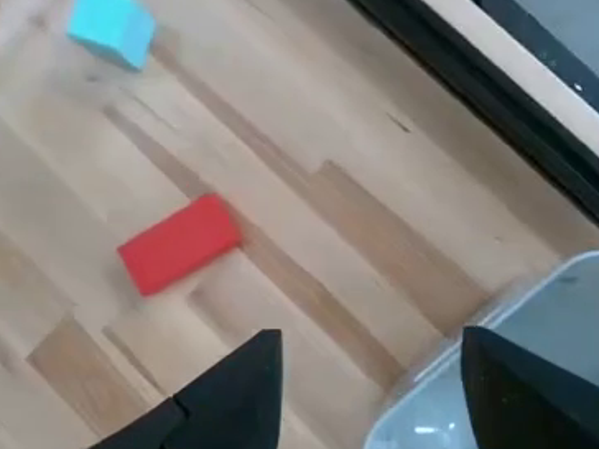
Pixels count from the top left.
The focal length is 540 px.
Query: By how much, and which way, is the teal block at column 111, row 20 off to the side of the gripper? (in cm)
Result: Left: 12.5 cm
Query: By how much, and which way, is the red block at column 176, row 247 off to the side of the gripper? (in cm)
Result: Left: 9.2 cm
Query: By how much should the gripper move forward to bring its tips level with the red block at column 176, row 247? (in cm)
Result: 17.6 cm
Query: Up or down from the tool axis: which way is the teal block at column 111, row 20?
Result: Up
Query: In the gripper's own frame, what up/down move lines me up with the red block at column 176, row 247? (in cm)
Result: Down: 4.0 cm
